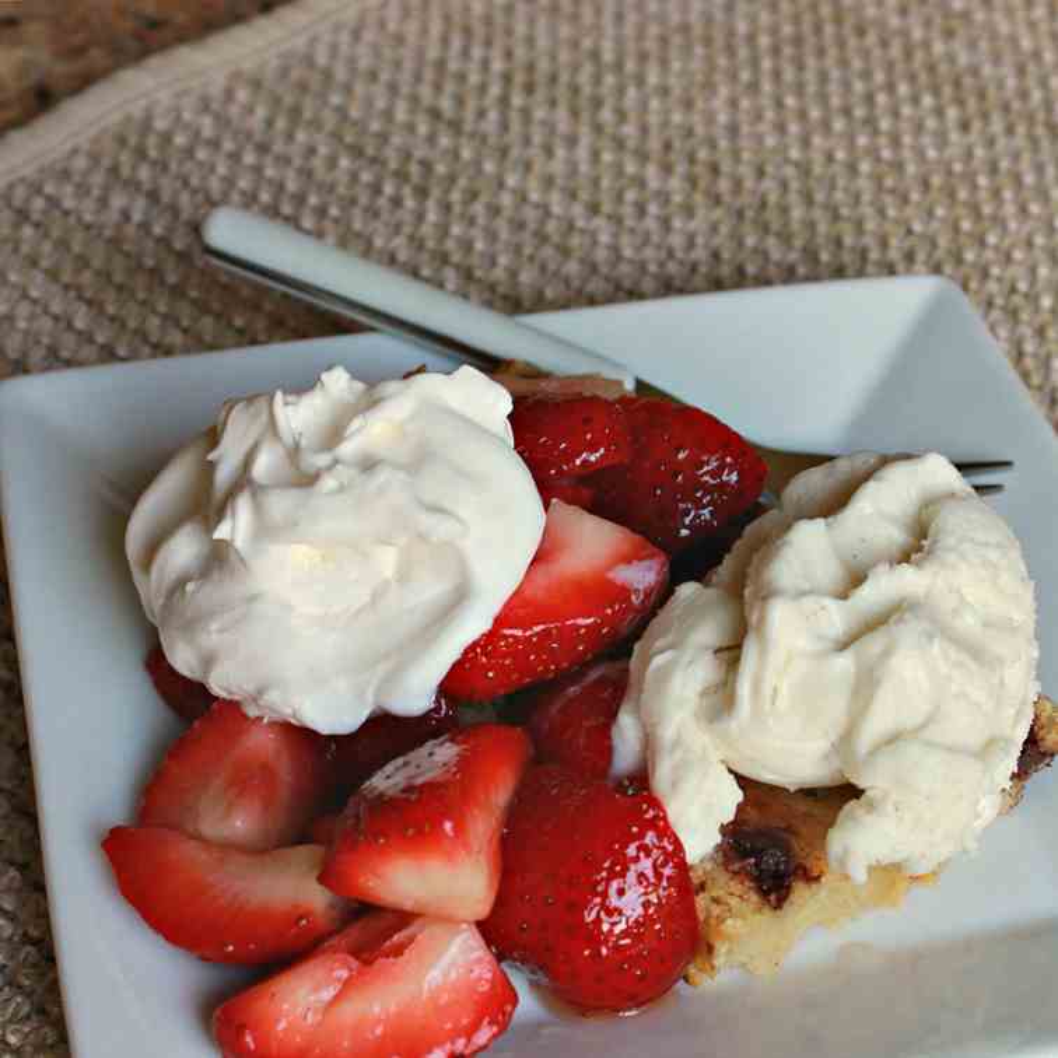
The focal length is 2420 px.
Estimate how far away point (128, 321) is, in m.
0.539
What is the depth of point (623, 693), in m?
0.406
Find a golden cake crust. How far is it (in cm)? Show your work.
Pixel: (796, 868)
Edge pixels: (687, 971), (1057, 728)
Size in pixels = √((1057 - 687)² + (971 - 728)²) = 443 px
Actual size ≈ 7.2 cm
Depth = focal length · actual size / size in pixels = 2420 · 7.2 / 443 = 39.3 cm
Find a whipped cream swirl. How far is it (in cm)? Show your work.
Pixel: (845, 665)
Edge pixels: (657, 791), (1018, 552)
Size in pixels = √((1018 - 657)² + (791 - 552)²) = 433 px
Actual size ≈ 6.9 cm
Depth = focal length · actual size / size in pixels = 2420 · 6.9 / 433 = 38.6 cm
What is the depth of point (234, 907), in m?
0.377
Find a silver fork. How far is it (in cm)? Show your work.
Pixel: (448, 319)
Edge pixels: (202, 235), (991, 493)
Size in pixels = √((991 - 202)² + (493 - 235)²) = 830 px
Actual size ≈ 16.4 cm
Depth = focal length · actual size / size in pixels = 2420 · 16.4 / 830 = 47.8 cm
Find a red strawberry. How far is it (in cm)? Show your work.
Pixel: (226, 894)
Edge pixels: (111, 864), (343, 922)
Size in pixels = √((343 - 111)² + (922 - 864)²) = 239 px
Actual size ≈ 3.7 cm
Depth = focal length · actual size / size in pixels = 2420 · 3.7 / 239 = 37.5 cm
